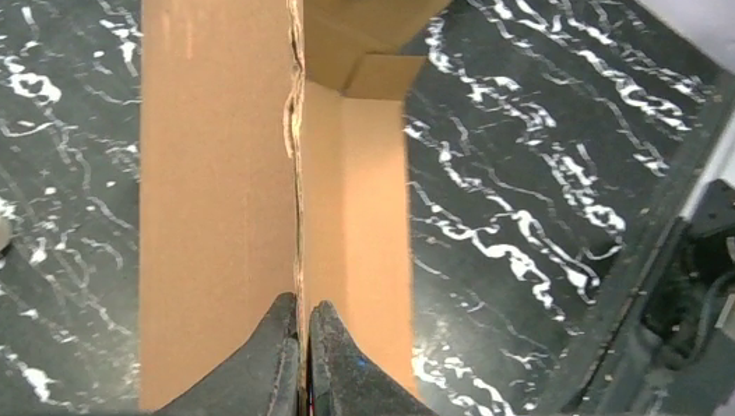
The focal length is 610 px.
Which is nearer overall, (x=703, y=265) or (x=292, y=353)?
(x=292, y=353)

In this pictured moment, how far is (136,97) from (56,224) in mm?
135

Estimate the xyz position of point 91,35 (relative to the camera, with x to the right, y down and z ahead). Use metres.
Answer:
(-0.253, -0.158, 0.538)

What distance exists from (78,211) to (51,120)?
0.087 meters

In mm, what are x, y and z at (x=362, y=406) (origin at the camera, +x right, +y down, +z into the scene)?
(-1, 26, 79)

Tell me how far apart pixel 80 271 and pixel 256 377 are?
17.24 inches

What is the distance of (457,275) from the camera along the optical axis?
0.567m

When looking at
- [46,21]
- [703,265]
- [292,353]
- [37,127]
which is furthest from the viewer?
[703,265]

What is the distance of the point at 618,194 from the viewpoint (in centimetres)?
65.2

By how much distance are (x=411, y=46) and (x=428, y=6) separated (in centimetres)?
18.6

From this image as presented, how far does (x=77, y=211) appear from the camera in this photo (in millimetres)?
484

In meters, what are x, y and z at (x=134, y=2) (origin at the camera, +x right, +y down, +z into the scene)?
(-0.221, -0.195, 0.561)

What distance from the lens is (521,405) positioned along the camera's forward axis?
1.797 ft

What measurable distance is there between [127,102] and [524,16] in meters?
0.436

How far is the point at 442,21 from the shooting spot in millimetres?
657

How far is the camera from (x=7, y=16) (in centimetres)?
52.0

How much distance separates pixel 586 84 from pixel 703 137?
15.1cm

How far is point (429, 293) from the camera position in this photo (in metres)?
0.553

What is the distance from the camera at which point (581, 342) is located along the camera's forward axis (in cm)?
58.4

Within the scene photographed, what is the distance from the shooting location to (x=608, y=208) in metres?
0.642

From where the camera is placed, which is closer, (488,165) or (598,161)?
(488,165)

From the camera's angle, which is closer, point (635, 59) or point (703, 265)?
point (703, 265)

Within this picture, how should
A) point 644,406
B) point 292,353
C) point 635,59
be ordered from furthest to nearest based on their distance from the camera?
point 635,59 > point 644,406 > point 292,353
